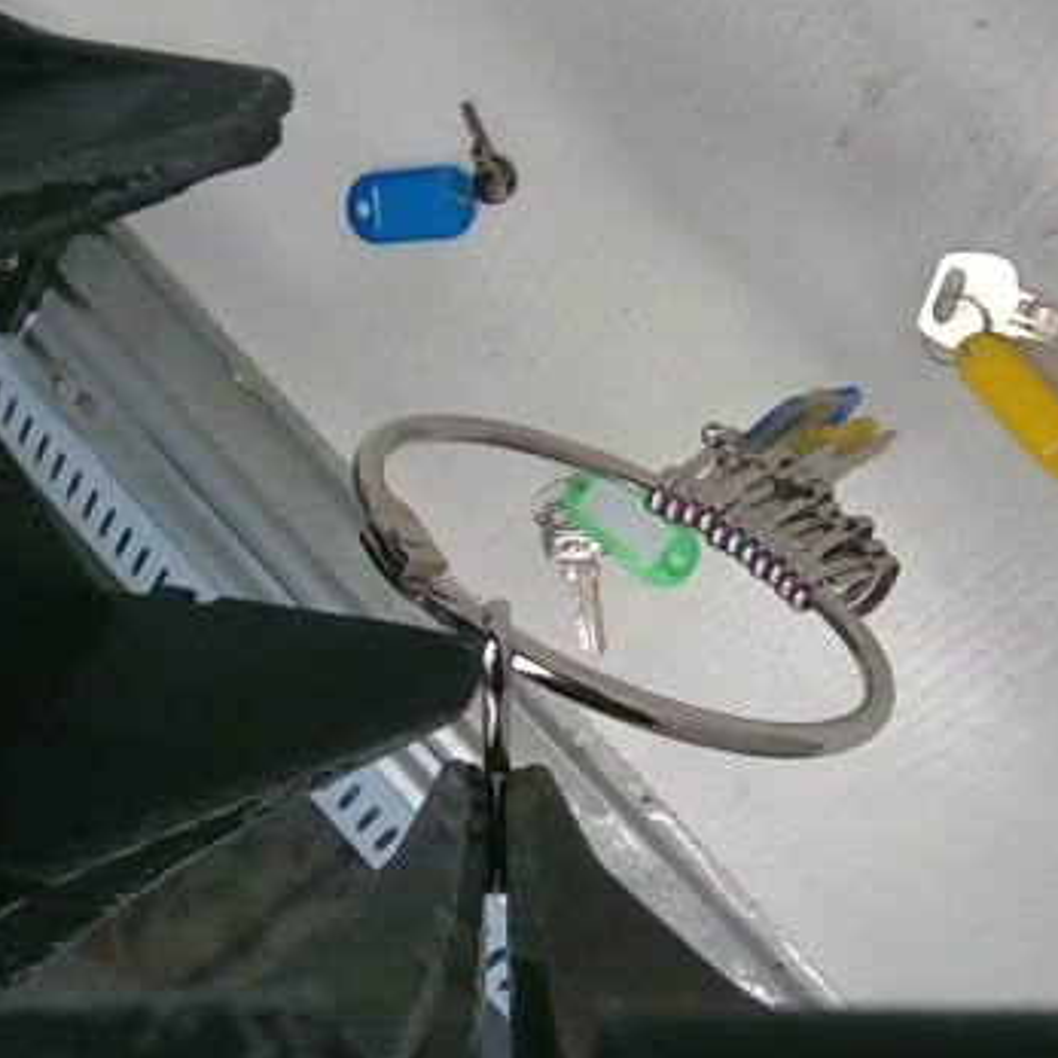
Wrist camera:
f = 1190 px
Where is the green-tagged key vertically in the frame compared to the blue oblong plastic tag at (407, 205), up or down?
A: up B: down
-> B
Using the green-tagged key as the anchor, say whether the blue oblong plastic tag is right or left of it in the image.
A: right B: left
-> B
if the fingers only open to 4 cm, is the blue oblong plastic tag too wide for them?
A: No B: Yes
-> A
